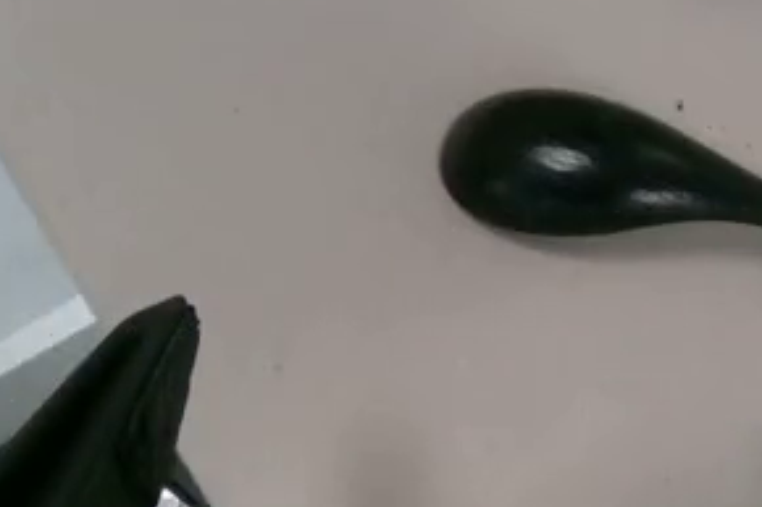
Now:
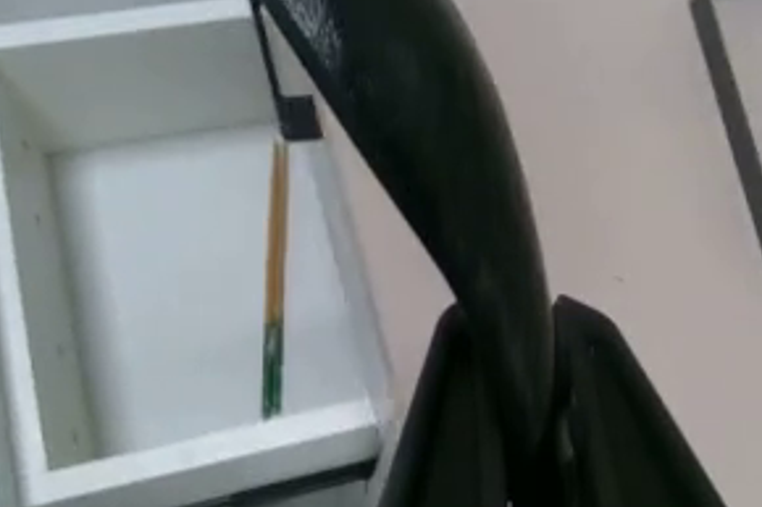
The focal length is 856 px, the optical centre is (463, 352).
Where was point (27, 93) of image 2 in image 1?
out of view
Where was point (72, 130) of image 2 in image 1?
out of view
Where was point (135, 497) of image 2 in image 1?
out of view
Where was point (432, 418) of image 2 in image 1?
on the gripper
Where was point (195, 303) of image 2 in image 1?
out of view
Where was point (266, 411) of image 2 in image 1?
hidden
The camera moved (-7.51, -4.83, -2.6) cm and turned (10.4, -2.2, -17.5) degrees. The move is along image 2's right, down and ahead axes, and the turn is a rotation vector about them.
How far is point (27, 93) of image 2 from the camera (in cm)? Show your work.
Same point in image 1: out of view, so can't triangulate
Estimated depth ≈ 62.0 cm
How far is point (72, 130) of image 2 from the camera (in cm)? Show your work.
Same point in image 1: out of view, so can't triangulate
Estimated depth ≈ 67.2 cm
